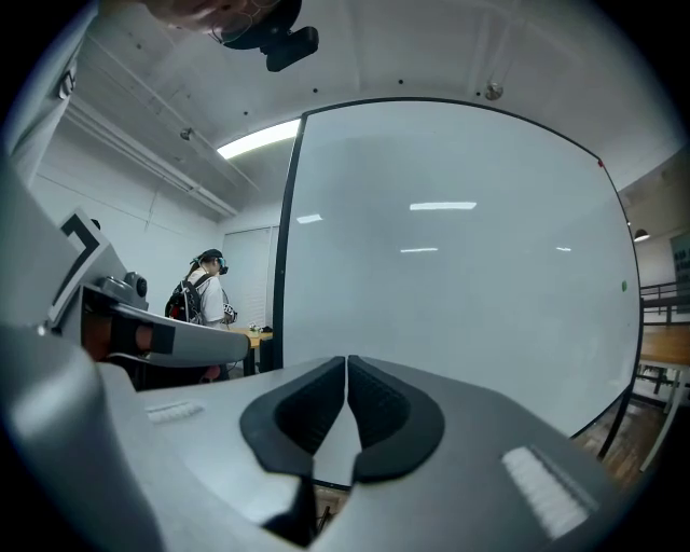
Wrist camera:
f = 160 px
1. Not the pixel distance, the real one: how far is point [471, 279] from the whiteboard at [453, 270] (centimetres)? Use a full sentence.
The distance from point [471, 279] to the whiteboard at [453, 270] is 3.2 cm.
2. Please report the distance between the lens and point [285, 155]. Use centimetres. Use a full sentence.
Seen from the camera, point [285, 155] lies at a depth of 200.7 cm.
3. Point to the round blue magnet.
I can't see the round blue magnet here.
